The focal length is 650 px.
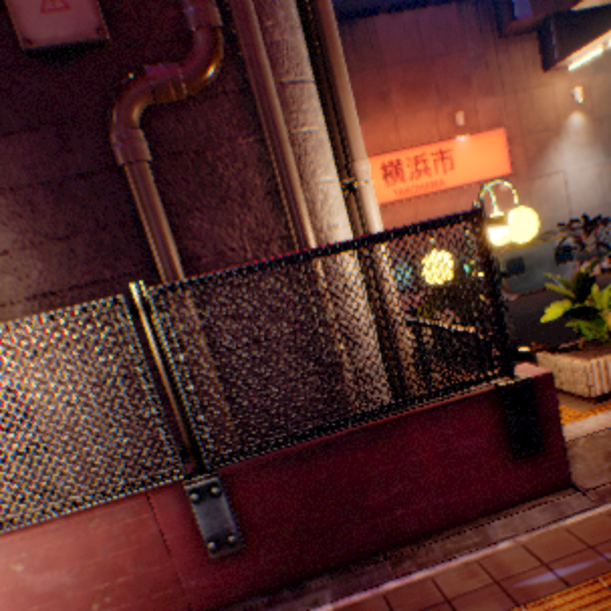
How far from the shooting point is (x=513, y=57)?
23982 millimetres

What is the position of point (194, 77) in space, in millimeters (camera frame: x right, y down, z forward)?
(-763, -1612, 5454)

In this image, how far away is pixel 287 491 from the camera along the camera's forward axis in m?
4.41

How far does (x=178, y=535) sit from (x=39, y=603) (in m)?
0.97

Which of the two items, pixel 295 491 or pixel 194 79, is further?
pixel 194 79

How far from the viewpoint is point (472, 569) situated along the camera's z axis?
3985 mm

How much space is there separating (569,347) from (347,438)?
374 cm

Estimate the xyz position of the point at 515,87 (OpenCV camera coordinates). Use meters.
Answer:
(7.58, -7.47, 24.01)

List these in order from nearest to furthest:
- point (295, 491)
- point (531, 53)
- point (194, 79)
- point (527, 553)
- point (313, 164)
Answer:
1. point (527, 553)
2. point (295, 491)
3. point (194, 79)
4. point (313, 164)
5. point (531, 53)

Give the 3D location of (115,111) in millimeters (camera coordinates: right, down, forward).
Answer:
(-1325, -1331, 5401)

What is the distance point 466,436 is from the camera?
4.57m

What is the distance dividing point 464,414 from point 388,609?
152 cm

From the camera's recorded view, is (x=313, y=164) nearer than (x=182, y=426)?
No

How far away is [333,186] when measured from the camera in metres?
6.02

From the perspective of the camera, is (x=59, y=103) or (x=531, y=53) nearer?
(x=59, y=103)

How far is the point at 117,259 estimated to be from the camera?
572 centimetres

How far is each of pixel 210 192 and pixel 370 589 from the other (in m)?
3.47

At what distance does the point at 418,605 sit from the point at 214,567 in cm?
147

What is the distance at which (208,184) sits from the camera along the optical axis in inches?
228

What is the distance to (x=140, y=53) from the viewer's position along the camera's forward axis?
5715mm

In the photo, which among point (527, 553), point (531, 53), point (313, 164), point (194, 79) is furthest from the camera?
point (531, 53)

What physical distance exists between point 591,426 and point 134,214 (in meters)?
4.26

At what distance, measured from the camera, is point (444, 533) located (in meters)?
4.53
